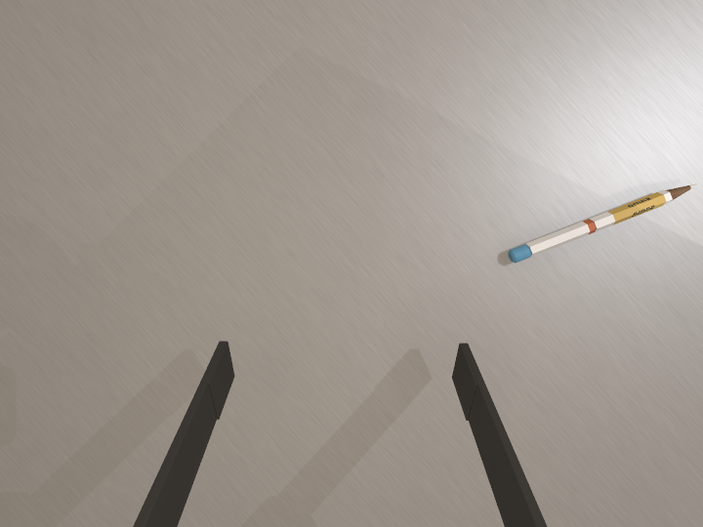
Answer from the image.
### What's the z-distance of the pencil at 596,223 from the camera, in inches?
About 6.6 inches

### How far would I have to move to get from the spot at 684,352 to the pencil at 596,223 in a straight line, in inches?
About 3.1 inches

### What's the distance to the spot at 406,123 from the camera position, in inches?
About 7.0 inches

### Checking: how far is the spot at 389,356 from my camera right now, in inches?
About 7.3 inches

